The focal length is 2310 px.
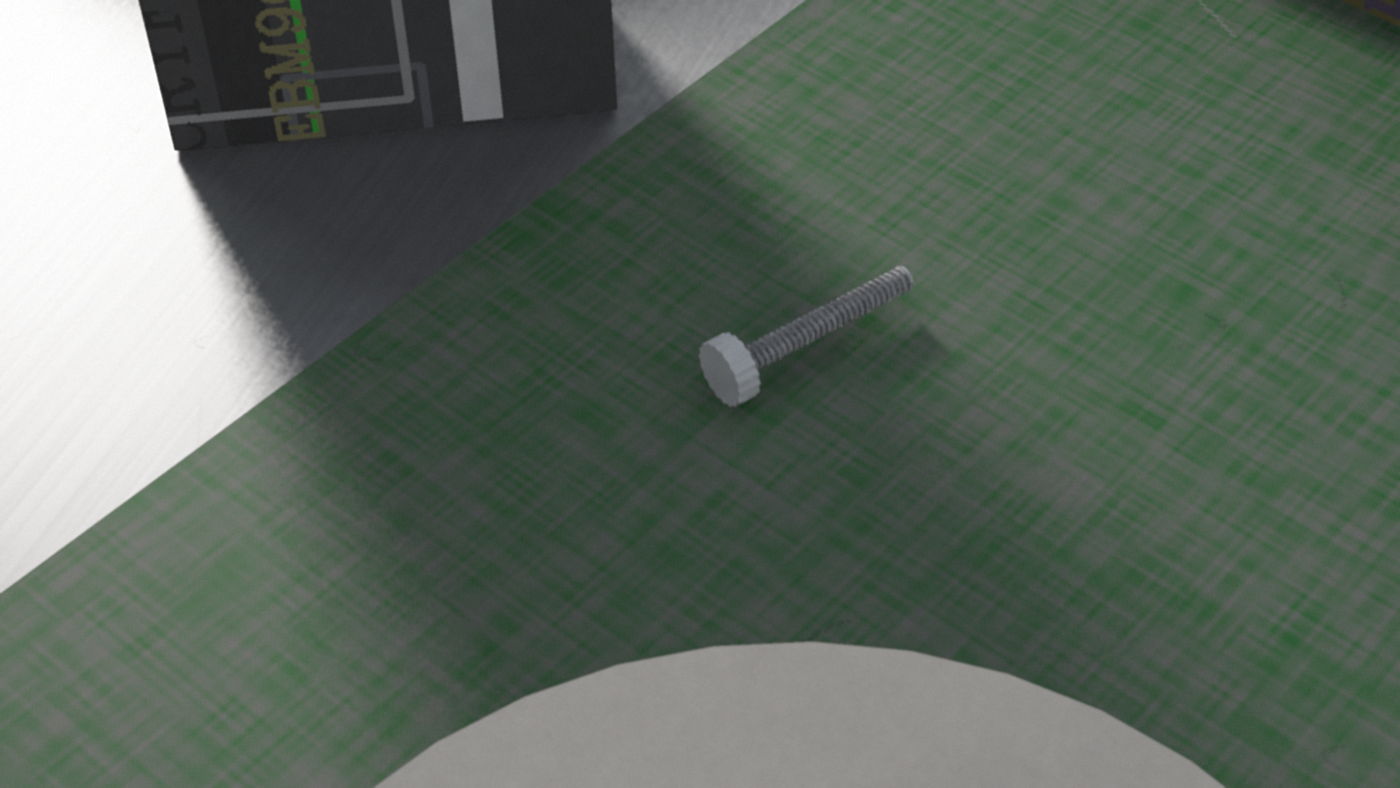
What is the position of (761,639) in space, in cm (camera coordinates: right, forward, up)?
(0.8, 28.9, -3.1)

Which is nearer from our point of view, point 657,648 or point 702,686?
point 702,686

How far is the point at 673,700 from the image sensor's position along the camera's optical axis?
224mm

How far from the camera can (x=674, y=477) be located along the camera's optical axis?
1.008ft

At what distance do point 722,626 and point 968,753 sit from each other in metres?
0.075

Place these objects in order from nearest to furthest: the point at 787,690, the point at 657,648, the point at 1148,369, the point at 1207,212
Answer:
the point at 787,690
the point at 657,648
the point at 1148,369
the point at 1207,212

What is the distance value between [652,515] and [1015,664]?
0.169 ft

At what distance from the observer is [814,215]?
342mm

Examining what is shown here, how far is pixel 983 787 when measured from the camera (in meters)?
0.216

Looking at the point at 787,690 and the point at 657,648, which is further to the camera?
the point at 657,648

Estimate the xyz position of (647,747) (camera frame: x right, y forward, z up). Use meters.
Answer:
(-0.005, 0.220, -0.034)

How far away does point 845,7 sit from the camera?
37.6 cm

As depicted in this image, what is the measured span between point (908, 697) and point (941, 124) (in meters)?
0.151

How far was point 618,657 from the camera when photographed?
0.942 feet

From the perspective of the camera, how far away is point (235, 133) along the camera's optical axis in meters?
0.353

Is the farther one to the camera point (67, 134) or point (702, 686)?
point (67, 134)

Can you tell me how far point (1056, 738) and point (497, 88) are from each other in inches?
6.62

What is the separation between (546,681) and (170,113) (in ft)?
0.386

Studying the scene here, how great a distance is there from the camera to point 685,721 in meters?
0.222

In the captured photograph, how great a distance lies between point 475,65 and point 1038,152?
0.086 m

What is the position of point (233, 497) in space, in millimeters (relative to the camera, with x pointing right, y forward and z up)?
(-62, 306, -14)

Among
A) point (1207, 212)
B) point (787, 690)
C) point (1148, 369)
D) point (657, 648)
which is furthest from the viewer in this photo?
point (1207, 212)

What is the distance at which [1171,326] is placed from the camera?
0.325 m
